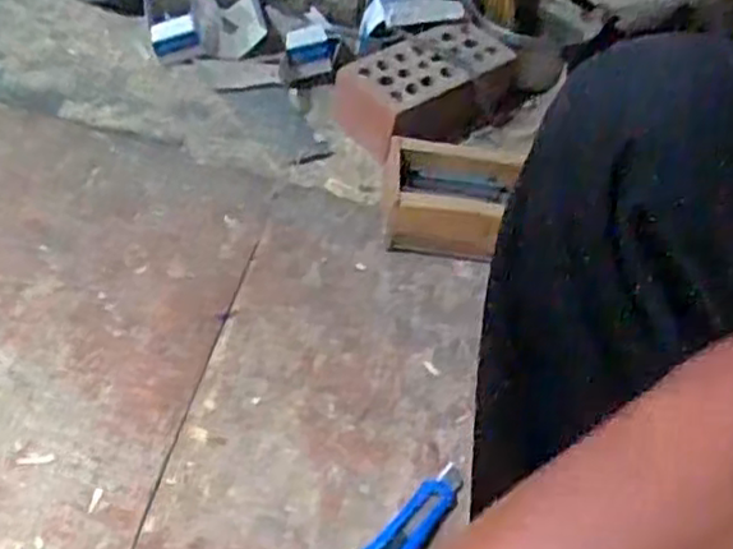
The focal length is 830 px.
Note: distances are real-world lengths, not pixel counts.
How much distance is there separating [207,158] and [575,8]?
0.57m

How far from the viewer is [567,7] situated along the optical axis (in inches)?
45.93

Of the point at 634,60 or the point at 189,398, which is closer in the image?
the point at 189,398

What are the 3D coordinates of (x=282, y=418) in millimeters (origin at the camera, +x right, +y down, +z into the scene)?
(-78, 132, 776)

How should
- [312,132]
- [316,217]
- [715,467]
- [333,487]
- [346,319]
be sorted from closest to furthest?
1. [715,467]
2. [333,487]
3. [346,319]
4. [316,217]
5. [312,132]

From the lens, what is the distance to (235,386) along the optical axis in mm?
787

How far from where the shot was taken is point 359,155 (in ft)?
3.43

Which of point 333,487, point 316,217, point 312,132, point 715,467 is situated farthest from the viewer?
point 312,132

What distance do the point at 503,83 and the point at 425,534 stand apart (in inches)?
23.83

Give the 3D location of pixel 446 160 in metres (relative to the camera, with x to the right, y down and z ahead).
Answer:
(0.092, -0.133, 0.960)

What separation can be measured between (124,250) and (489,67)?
0.52 m

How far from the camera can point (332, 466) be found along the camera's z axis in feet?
2.48

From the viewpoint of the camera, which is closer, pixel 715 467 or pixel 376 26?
pixel 715 467

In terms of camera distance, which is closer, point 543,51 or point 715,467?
point 715,467

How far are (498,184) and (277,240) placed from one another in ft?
0.87

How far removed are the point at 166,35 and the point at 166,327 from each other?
1.536 ft

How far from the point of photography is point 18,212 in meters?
0.90

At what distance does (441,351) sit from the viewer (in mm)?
847

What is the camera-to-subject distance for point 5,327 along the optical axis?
2.605ft

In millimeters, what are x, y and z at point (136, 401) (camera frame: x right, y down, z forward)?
(-211, 116, 758)

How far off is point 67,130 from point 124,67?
0.480 ft

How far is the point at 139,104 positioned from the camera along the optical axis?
106.5 cm

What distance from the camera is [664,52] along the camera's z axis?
105.1 centimetres
